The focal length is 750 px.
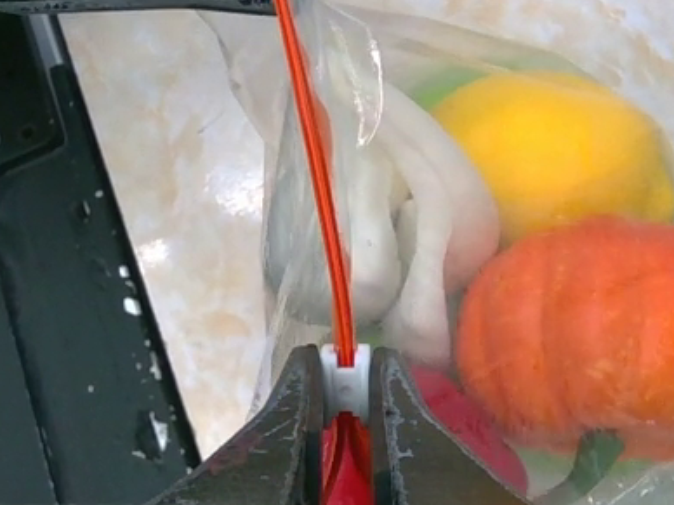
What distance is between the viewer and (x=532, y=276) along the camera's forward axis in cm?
18.1

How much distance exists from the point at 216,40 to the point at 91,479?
22.8cm

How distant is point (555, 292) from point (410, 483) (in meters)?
0.108

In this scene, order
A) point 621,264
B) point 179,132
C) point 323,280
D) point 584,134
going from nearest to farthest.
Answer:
point 323,280 → point 621,264 → point 584,134 → point 179,132

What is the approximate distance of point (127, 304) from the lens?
0.367m

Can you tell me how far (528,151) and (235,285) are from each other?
0.626 ft

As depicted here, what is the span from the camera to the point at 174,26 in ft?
1.346

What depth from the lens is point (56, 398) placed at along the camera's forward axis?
357mm

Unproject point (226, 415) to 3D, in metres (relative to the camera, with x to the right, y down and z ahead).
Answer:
(-0.050, 0.075, 0.345)

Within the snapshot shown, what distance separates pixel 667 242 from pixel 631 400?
1.65 inches

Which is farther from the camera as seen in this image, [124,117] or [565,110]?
[124,117]

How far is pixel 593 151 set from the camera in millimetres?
209

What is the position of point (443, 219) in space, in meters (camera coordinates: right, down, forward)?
(0.026, -0.008, 0.181)

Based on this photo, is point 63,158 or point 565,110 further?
point 63,158

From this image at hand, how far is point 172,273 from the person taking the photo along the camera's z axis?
0.370 meters

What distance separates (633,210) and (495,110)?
0.048 m

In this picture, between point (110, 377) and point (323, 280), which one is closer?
point (323, 280)

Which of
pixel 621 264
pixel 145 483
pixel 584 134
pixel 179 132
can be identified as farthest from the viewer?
pixel 179 132

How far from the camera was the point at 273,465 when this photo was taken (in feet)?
0.285

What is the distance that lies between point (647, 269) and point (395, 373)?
87 mm

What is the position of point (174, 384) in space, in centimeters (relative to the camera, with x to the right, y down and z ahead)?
(-7.6, 6.2, 35.6)

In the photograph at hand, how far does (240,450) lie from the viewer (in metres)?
0.092

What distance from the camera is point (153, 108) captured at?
39.7 centimetres
